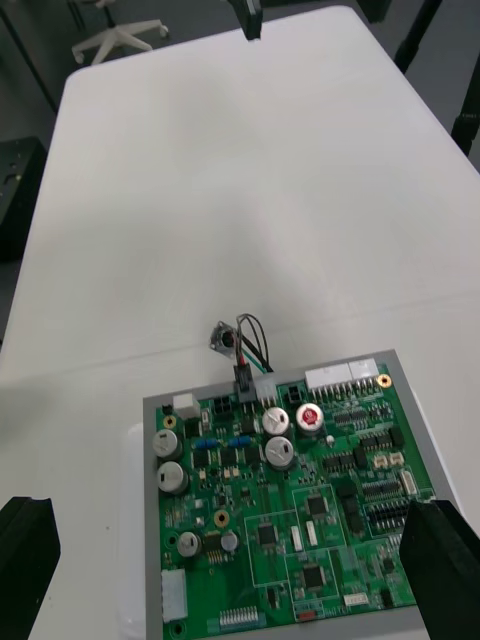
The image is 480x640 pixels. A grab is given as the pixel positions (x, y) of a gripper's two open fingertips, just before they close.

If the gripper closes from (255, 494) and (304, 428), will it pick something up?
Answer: No

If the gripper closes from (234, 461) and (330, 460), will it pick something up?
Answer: Yes

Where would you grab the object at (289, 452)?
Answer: [[268, 386], [292, 502]]

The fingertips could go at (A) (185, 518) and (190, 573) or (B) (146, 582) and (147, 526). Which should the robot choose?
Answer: A

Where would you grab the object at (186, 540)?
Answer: [[188, 577], [192, 513]]

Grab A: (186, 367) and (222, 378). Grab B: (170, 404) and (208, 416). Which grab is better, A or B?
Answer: B

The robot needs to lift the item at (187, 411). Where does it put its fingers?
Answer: [[189, 431], [190, 389]]

